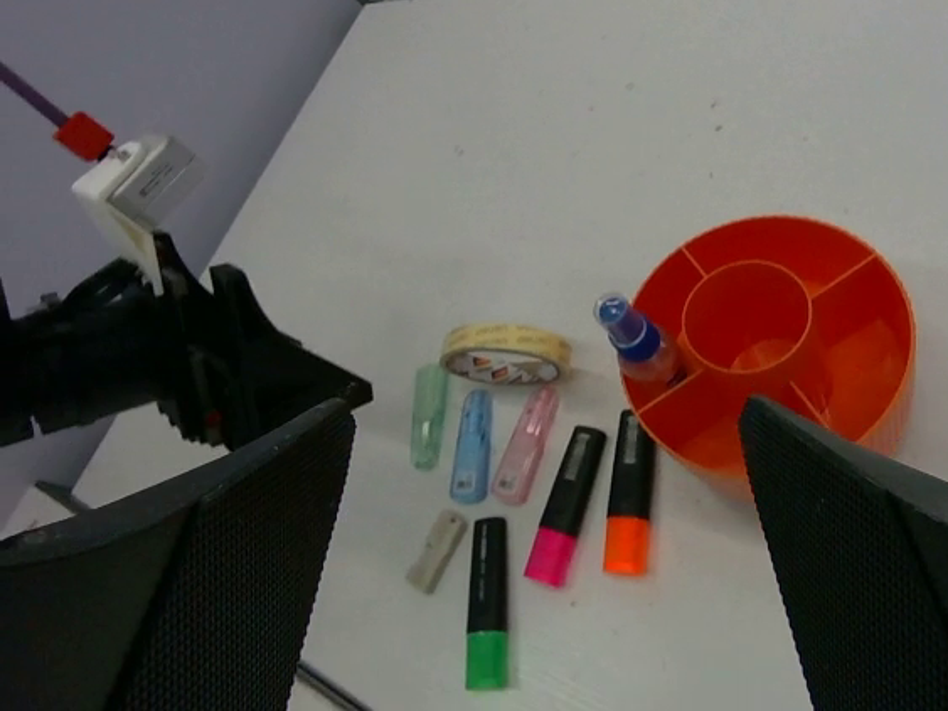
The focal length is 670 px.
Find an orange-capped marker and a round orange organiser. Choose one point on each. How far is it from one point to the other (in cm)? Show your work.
Orange-capped marker: at (633, 457), depth ≈ 42.7 cm
Round orange organiser: at (780, 307), depth ≈ 35.2 cm
Difference across the image ≈ 11.8 cm
Depth difference = 42.7 - 35.2 = 7.5 cm
Distance = √(difference across the image² + depth difference²) = √(11.8² + 7.5²) = 14.0 cm
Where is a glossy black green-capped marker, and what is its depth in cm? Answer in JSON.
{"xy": [489, 592], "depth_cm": 42.8}
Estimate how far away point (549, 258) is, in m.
0.55
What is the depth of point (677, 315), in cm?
39.6
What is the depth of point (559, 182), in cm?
58.8
